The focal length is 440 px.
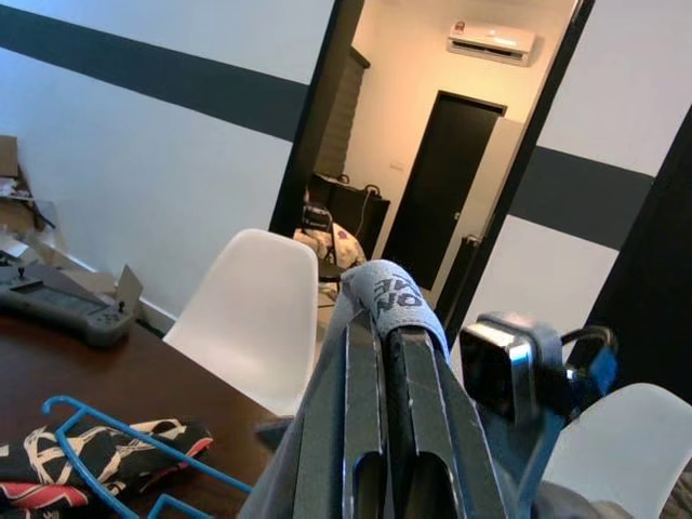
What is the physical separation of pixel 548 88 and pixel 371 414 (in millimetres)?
1460

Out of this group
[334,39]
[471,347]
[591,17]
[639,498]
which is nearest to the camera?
[471,347]

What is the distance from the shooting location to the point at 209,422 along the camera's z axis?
0.547 metres

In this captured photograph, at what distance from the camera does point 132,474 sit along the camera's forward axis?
405 mm

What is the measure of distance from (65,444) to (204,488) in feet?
0.457

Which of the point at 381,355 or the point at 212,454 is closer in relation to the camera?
the point at 381,355

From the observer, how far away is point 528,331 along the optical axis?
0.238m

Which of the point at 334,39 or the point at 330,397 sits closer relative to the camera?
the point at 330,397

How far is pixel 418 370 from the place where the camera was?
8.1 cm

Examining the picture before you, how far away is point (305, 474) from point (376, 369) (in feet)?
0.077

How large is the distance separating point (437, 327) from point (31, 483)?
41.2 cm

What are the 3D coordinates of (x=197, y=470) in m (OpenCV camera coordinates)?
(-0.162, 0.232, 0.461)

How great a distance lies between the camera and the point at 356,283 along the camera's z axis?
11.6cm

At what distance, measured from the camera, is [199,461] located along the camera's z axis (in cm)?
47.7

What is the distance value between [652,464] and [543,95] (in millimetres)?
1003

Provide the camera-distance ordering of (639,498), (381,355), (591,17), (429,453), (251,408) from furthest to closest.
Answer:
(591,17)
(639,498)
(251,408)
(381,355)
(429,453)

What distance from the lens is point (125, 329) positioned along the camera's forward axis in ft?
2.193

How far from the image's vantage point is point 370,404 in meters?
0.073

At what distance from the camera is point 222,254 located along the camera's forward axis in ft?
4.042

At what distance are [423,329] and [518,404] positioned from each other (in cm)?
16.2

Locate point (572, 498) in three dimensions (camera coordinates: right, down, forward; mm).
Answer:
(131, 143, 250)

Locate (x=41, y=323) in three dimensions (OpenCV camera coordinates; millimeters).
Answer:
(-447, 102, 629)

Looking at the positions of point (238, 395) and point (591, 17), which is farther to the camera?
point (591, 17)
